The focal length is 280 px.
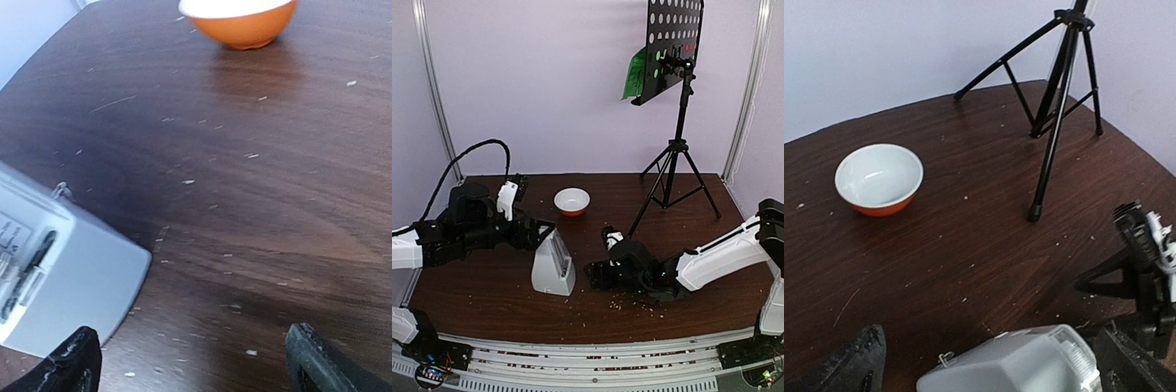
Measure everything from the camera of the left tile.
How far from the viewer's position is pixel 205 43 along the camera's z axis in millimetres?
276

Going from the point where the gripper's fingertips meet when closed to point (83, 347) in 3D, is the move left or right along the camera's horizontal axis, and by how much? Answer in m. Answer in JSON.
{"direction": "left", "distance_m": 0.036}

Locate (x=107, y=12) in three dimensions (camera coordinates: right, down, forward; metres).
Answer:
(-0.173, -0.363, 0.446)

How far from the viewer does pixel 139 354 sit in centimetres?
14.3

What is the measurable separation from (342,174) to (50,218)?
170mm

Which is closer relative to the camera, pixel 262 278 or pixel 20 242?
pixel 20 242

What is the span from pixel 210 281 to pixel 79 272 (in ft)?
0.238

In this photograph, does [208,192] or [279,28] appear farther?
[279,28]

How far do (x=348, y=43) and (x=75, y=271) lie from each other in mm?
299

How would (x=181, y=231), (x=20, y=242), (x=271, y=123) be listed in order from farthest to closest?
(x=271, y=123) → (x=181, y=231) → (x=20, y=242)

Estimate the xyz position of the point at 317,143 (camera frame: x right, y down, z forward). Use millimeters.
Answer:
(84, -36, 177)

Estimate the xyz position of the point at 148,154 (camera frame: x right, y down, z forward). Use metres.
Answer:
(-0.038, -0.033, 0.216)

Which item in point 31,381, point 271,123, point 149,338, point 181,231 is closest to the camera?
point 31,381

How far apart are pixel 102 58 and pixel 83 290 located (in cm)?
31.9

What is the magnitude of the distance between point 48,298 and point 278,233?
129 millimetres

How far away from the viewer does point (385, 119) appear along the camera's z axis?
169 mm

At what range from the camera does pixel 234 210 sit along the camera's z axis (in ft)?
0.564

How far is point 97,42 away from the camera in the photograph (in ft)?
1.222

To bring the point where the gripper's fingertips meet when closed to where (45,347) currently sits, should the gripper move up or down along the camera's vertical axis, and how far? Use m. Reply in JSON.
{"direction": "down", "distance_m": 0.027}

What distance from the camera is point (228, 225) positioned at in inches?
6.60

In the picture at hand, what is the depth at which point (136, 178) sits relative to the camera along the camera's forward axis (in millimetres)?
207

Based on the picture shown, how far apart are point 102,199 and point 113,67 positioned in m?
0.194

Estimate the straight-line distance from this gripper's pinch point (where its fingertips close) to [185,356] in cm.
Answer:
5.6

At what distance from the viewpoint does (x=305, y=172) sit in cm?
17.0

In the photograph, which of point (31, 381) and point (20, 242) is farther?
point (20, 242)

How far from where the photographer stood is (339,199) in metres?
0.154

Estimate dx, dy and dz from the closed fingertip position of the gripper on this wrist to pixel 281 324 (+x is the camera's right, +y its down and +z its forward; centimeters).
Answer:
(4.6, 1.4, 3.9)
